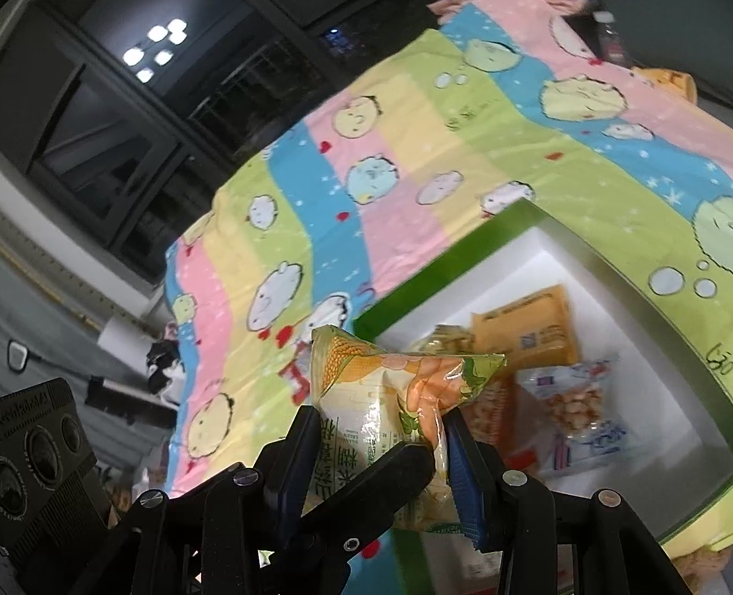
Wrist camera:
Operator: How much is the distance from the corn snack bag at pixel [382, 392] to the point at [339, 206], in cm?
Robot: 58.7cm
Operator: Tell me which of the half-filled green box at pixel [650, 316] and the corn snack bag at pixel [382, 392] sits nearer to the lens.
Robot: the corn snack bag
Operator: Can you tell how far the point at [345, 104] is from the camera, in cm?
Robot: 61.0cm
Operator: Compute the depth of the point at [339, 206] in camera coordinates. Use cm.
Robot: 64.6cm
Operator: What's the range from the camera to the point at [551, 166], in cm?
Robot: 36.7cm
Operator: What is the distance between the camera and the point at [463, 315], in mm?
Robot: 316mm
